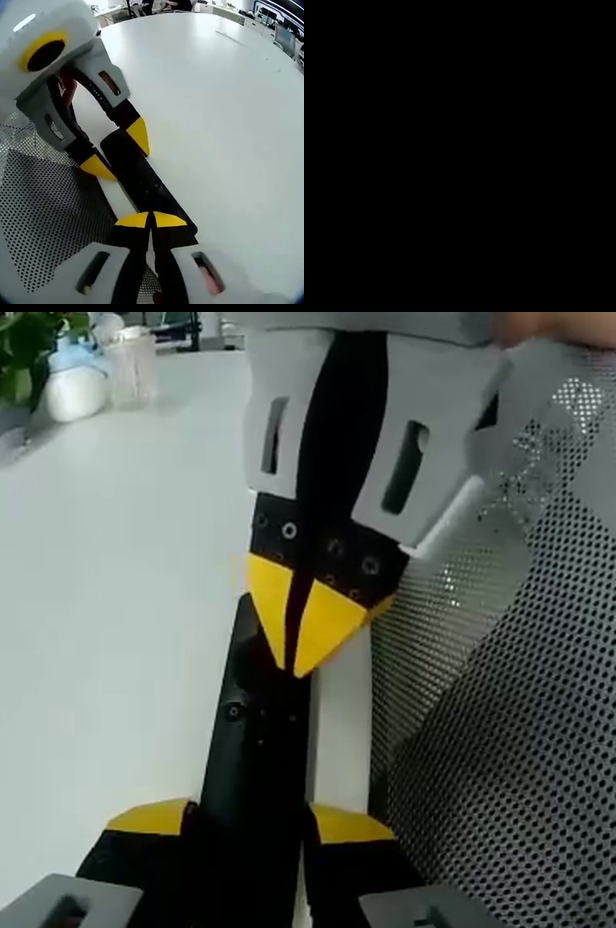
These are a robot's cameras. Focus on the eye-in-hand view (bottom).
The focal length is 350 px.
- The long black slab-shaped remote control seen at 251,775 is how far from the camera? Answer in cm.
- 12.5 cm
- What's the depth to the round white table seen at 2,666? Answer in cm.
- 14.3 cm
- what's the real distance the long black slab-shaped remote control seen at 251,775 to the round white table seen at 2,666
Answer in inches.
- 6.2 in
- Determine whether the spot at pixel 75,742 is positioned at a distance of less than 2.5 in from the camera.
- No
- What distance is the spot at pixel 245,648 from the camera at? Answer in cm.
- 16.8 cm
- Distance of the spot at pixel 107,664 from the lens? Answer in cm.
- 15.7 cm
